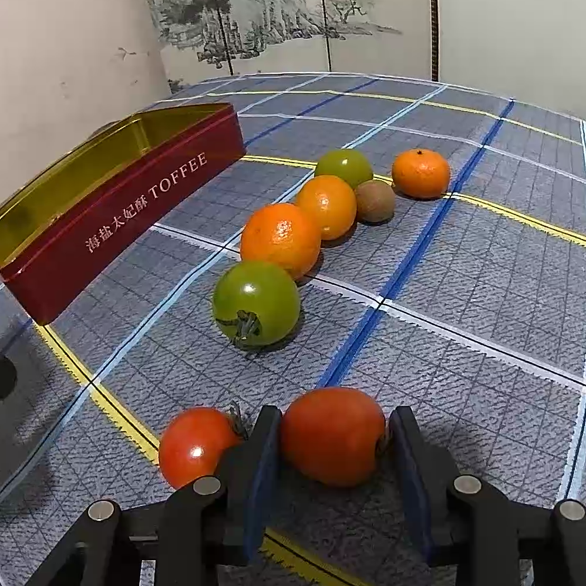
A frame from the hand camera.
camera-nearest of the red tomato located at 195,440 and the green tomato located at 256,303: the red tomato
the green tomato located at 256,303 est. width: 4 centimeters
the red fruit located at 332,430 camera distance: 10 centimeters
